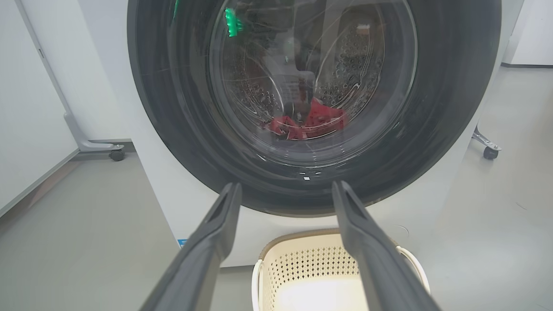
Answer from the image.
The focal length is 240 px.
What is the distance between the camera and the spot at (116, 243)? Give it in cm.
62 centimetres
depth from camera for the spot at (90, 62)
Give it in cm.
79 centimetres
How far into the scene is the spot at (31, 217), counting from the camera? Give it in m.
0.68 metres
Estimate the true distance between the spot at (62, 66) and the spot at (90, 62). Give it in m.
0.11 metres
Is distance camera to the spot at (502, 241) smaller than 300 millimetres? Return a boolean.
False
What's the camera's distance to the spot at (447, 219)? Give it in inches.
24 inches
